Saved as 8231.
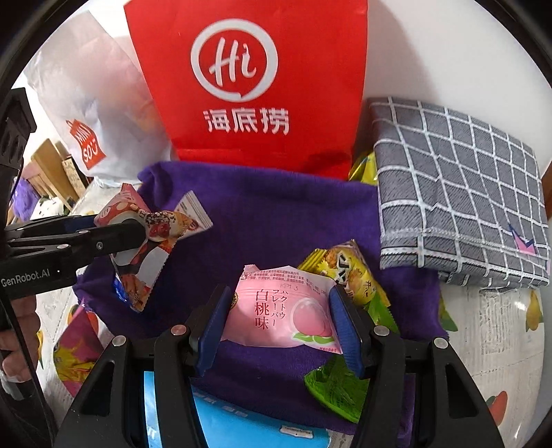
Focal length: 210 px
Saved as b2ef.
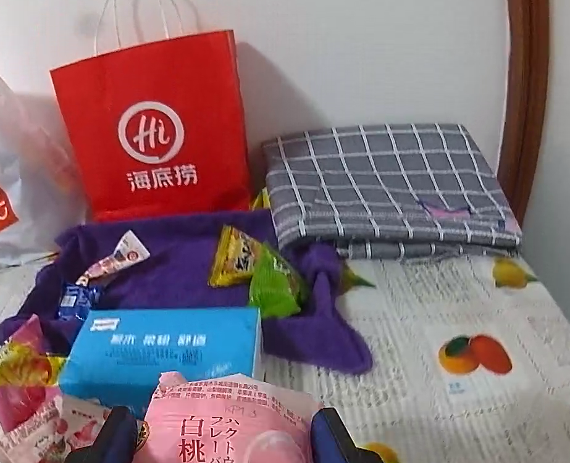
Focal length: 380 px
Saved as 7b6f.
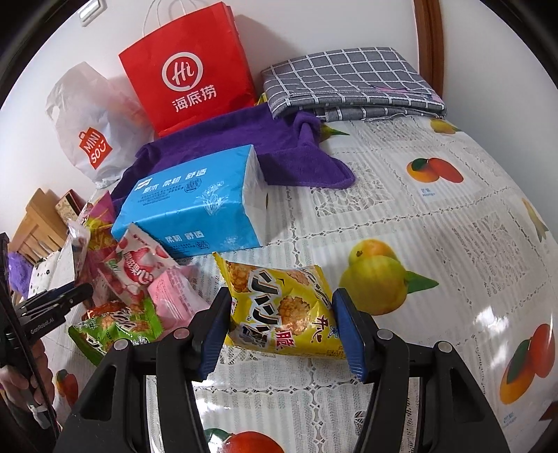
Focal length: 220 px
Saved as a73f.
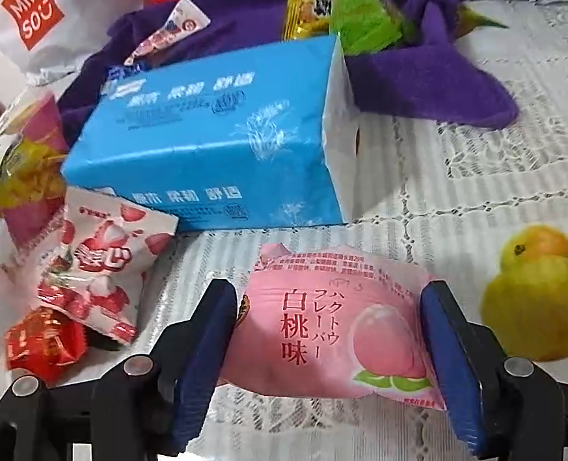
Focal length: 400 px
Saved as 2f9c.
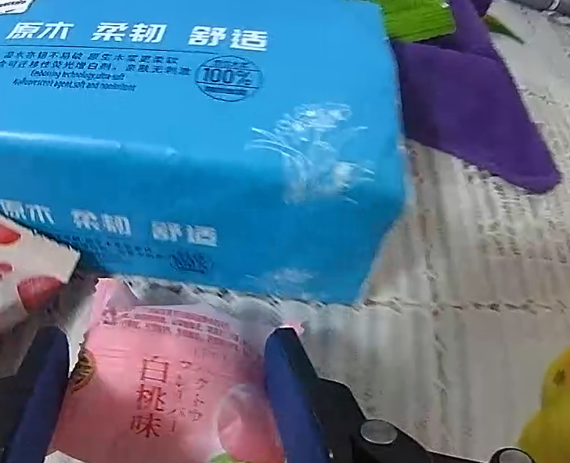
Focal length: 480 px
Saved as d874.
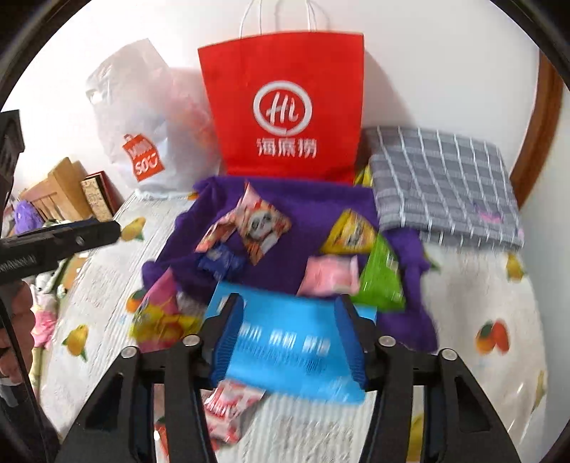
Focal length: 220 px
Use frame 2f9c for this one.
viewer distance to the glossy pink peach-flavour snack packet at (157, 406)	0.09 metres.
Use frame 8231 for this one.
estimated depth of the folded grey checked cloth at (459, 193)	0.16 metres.
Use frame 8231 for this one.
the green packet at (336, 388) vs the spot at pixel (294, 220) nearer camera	The green packet at (336, 388).
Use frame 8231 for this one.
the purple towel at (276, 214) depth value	0.22 metres.
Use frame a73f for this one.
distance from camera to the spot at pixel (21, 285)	0.21 metres.
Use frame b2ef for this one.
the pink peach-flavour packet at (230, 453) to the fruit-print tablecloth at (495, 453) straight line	0.26 metres.
